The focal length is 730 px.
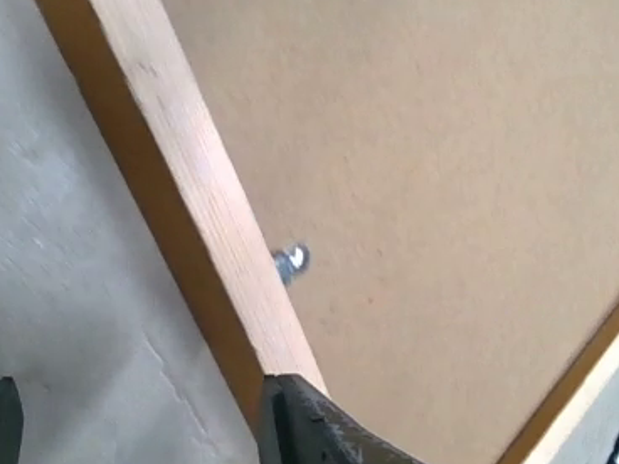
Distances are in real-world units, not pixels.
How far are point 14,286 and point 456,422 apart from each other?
6.30 inches

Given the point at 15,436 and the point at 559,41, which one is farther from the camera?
the point at 559,41

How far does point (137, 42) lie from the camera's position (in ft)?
0.439

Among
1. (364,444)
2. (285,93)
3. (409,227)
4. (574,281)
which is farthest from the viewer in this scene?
(574,281)

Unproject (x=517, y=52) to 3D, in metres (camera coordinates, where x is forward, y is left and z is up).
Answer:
(0.250, -0.064, 0.057)

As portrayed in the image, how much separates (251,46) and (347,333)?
82 millimetres

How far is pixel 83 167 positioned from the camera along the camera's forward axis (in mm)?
149

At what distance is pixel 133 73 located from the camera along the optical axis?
13.4cm

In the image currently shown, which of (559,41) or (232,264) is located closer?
(232,264)

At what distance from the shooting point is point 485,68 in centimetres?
23.8

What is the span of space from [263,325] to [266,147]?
43 mm

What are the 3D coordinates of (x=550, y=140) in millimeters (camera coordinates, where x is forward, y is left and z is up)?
(270, -81, 31)

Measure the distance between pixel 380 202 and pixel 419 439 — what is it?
79 millimetres

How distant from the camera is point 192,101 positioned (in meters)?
0.145

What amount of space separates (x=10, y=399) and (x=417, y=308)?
130 millimetres

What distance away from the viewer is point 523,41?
0.252 m

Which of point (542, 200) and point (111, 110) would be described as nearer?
point (111, 110)

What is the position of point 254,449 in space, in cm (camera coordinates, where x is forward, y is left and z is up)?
(19.7, 1.5, -6.0)

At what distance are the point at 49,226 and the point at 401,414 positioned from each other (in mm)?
128

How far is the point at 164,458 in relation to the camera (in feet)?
0.571

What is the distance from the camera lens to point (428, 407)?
0.234m

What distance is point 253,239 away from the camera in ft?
0.528

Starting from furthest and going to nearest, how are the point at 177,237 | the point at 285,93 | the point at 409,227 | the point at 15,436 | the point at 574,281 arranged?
the point at 574,281, the point at 409,227, the point at 285,93, the point at 177,237, the point at 15,436
